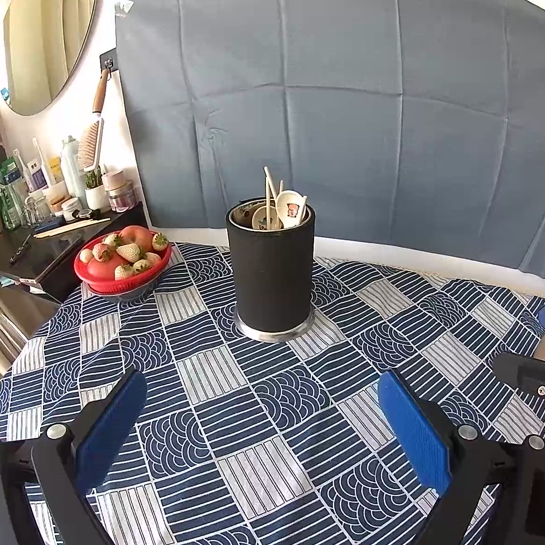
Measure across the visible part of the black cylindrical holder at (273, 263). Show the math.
Actual size ≈ 9.7 cm
Edge pixels: (232, 269), (311, 271)
Size in the image = √((311 − 232)² + (271 − 269)²) = 79 px
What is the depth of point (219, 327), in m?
0.412
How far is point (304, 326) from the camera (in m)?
0.402
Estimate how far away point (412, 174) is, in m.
0.442
